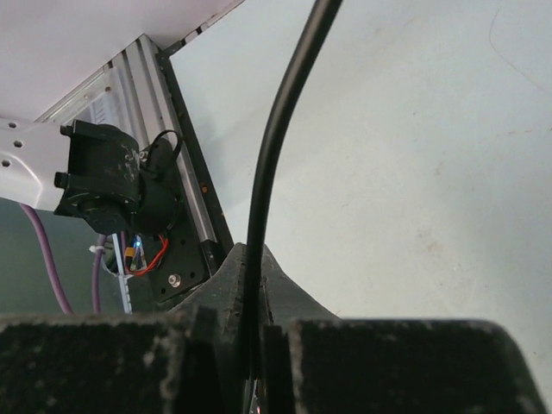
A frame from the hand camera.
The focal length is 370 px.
Operator: Work out which of the spot at pixel column 224, row 173 and the spot at pixel column 247, row 313 is closer to the camera.
Robot: the spot at pixel column 247, row 313
Operator: Give me the depth of the spot at pixel column 338, row 255.
Robot: approximately 13.5 inches
Operator: need distance the spot at pixel column 395, row 281 to the spot at pixel column 479, row 287
Robot: approximately 2.4 inches
